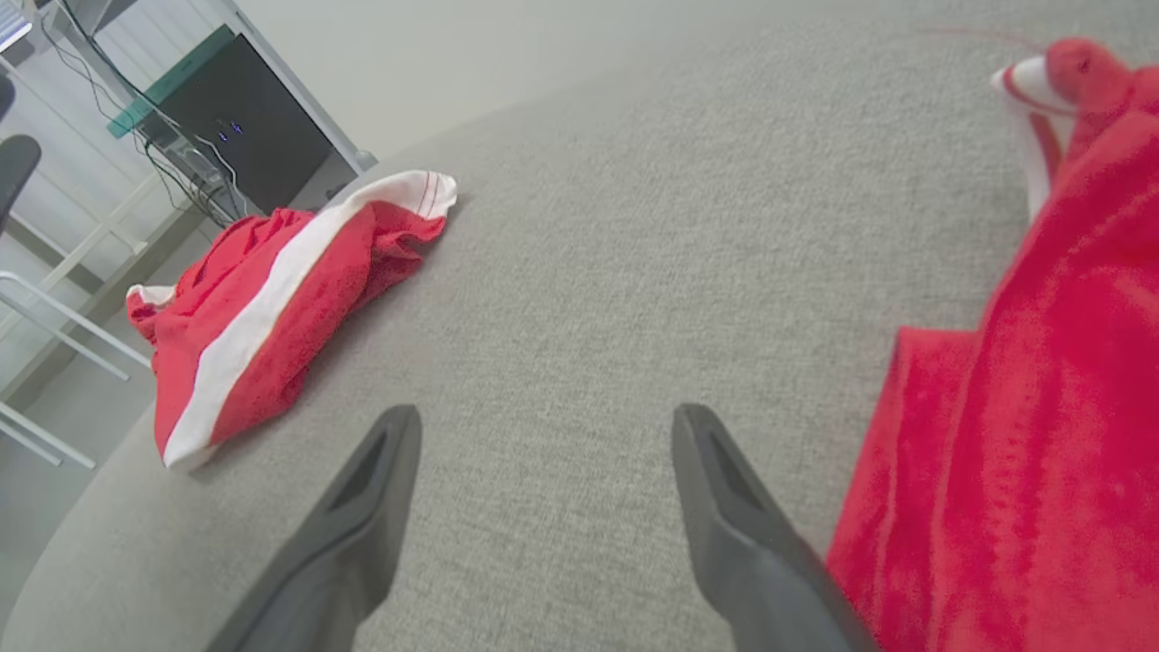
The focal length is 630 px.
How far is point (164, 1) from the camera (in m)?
2.105
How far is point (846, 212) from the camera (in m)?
0.177
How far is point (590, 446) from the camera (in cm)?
17.4
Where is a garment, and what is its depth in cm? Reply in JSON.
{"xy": [237, 325], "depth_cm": 29.2}
